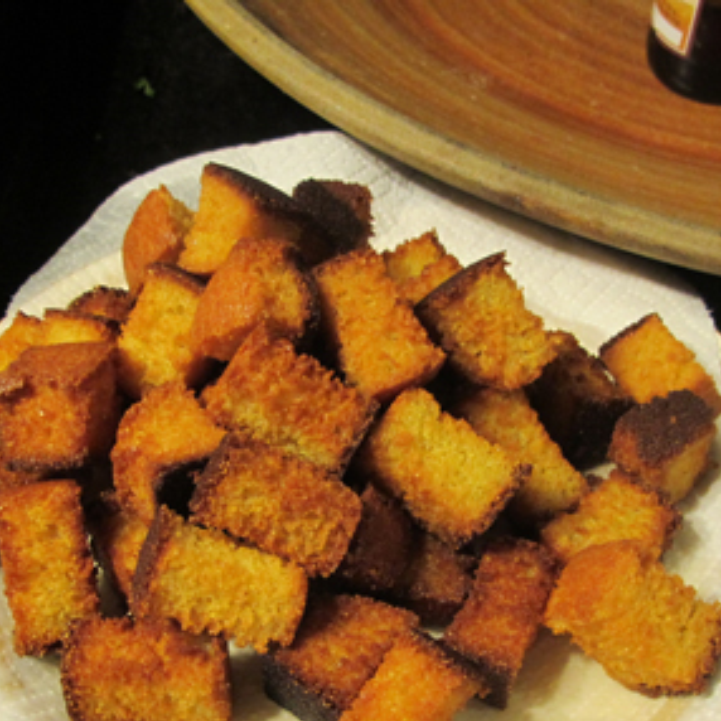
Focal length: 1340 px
With the gripper opened to 4.9 cm, will the fried cornbread crouton near (639,621) fit between the fingers?
Yes

How long is it, the fried cornbread crouton near (639,621)?
Approximately 4.8 cm

depth of the fried cornbread crouton near (639,621)
Approximately 35.1 cm

